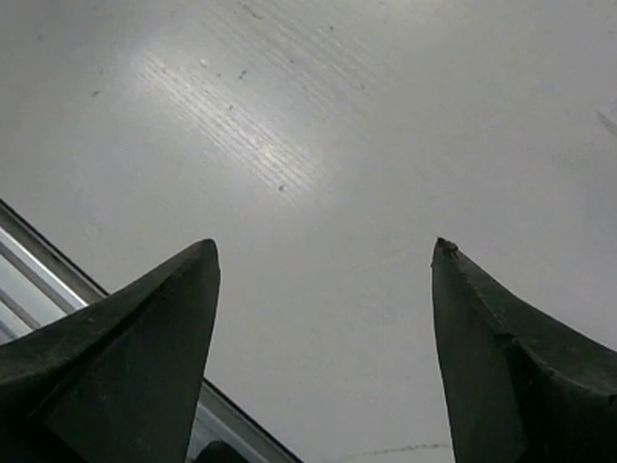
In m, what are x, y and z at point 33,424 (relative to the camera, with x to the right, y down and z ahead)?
(-0.029, 0.020, 0.067)

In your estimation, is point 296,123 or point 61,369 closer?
point 61,369

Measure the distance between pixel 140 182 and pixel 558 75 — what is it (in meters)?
0.271

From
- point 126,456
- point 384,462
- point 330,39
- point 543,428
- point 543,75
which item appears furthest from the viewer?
point 384,462

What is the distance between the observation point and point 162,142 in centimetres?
40.4

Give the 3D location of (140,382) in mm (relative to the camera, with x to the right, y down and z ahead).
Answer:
(-26, 23, 99)

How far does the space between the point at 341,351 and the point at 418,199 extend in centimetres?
10.8

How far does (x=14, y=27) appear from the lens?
0.427 meters

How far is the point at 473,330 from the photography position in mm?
100

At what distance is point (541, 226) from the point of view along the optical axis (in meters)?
0.335

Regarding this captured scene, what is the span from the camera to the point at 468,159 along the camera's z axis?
13.46 inches

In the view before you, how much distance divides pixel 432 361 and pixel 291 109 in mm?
174

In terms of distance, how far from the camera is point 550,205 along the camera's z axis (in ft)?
1.087

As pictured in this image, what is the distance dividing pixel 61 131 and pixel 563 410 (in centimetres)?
42.6

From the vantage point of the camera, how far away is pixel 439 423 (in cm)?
37.3

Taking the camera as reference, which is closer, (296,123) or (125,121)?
(296,123)

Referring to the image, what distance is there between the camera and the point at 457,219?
1.146 feet

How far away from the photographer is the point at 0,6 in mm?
428

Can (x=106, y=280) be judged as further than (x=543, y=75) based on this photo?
Yes

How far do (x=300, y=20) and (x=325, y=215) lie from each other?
0.119 metres

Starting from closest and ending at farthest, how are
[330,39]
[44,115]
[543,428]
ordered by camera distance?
[543,428], [330,39], [44,115]

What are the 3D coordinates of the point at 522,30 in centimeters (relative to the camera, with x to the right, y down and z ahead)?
(11.8, -11.0, 32.0)

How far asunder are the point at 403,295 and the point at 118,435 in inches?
11.40
